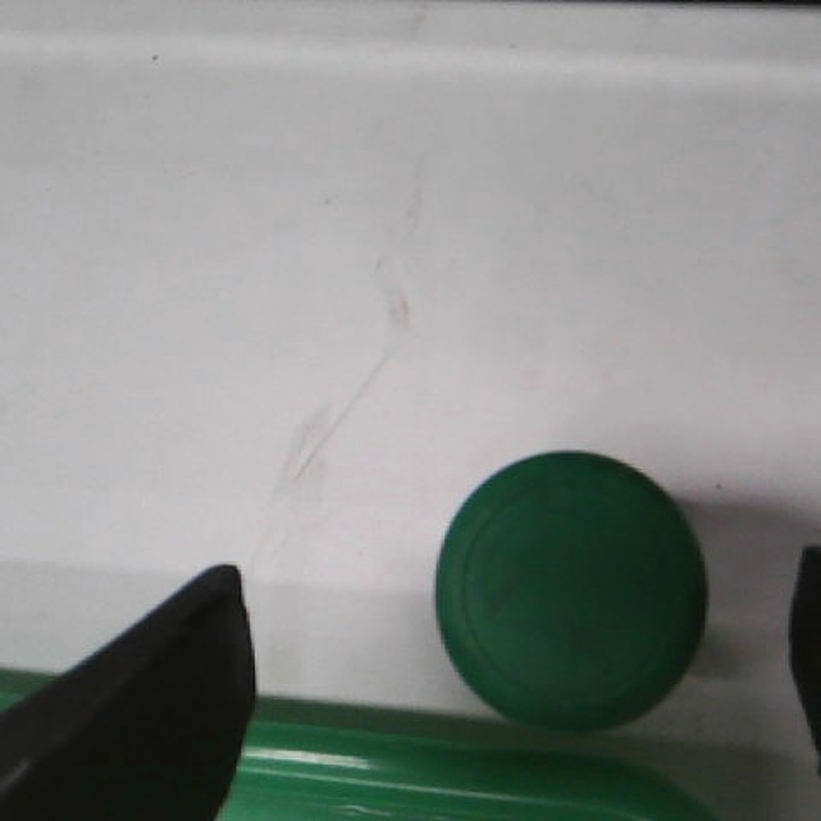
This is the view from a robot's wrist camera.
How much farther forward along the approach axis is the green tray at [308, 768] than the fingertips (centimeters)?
2 centimeters.
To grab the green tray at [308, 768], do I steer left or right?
Left.
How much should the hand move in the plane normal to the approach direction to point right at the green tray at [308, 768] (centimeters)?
4 centimeters to the left, 5 centimeters down.
